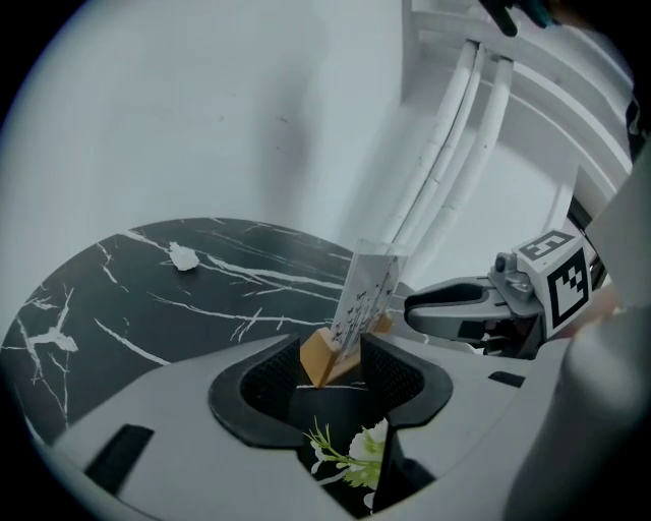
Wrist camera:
- Need the closer of the point at (331, 214) and the point at (261, 166) to the camera.
- The point at (261, 166)
- Which is nearer in depth, the point at (327, 294) or the point at (415, 295)?
- The point at (415, 295)
- Please report the distance between the lens and the point at (285, 315). (Unit: inches)
- Around 7.4in
- Find out if the point at (392, 178) is farther than 16in from the camera
Return a boolean.
- True
- Depth to the point at (283, 194), please. (Unit: inches)
- Around 17.6in
